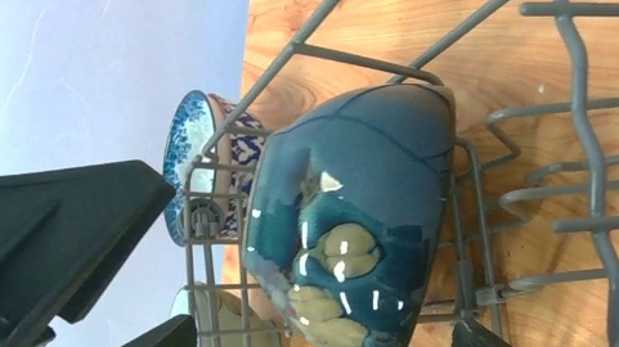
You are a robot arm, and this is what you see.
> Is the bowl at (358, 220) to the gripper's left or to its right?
Confirmed: right.
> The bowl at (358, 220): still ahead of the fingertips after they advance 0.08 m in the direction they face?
no
